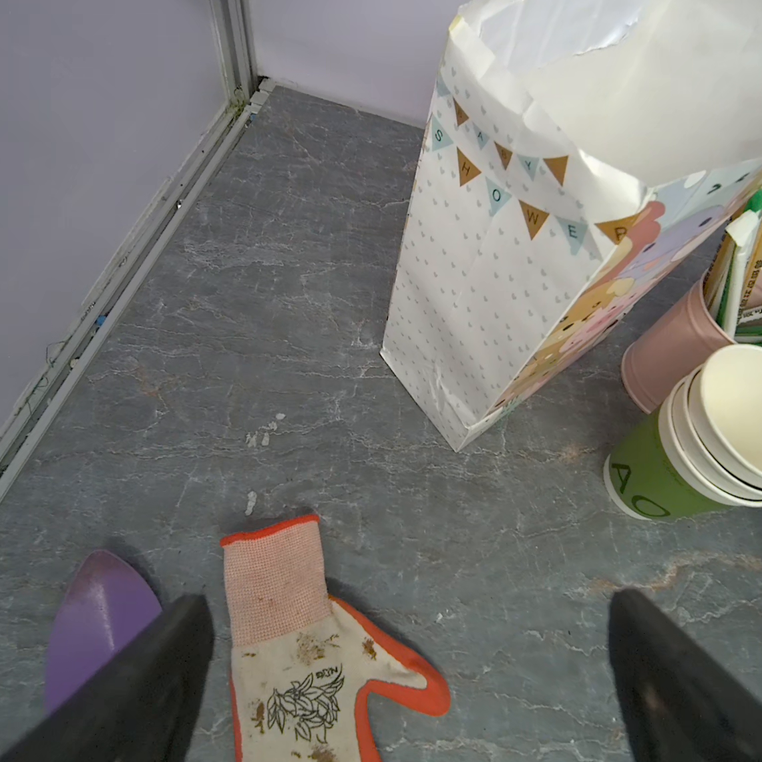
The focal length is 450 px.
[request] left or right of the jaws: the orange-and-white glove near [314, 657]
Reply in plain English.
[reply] Left for the orange-and-white glove near [314, 657].
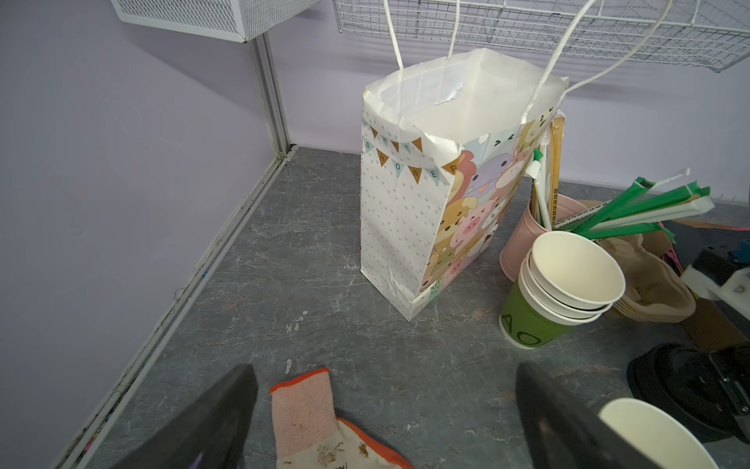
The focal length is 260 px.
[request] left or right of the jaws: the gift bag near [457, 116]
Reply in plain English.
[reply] Right for the gift bag near [457, 116].
